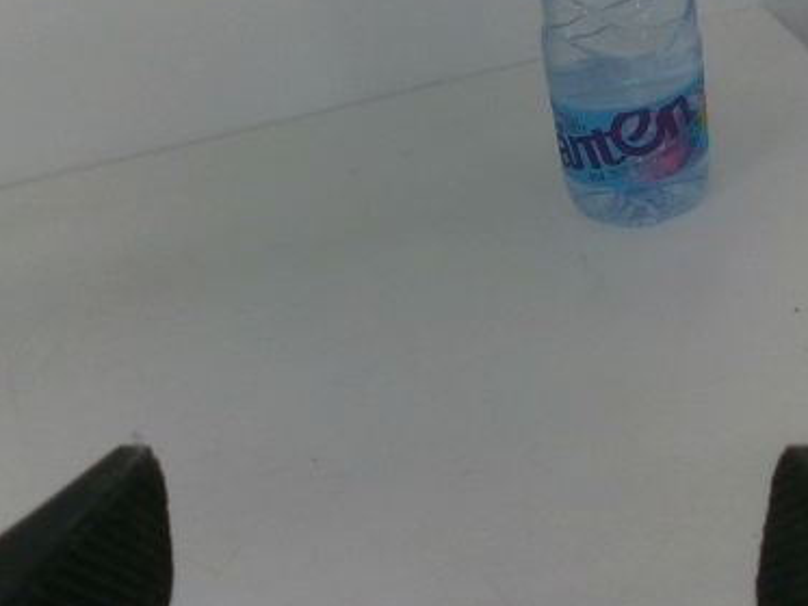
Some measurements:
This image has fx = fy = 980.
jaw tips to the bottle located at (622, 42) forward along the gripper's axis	299 mm.
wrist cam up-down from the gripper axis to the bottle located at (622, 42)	Up by 20 mm.
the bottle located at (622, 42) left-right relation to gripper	Right.
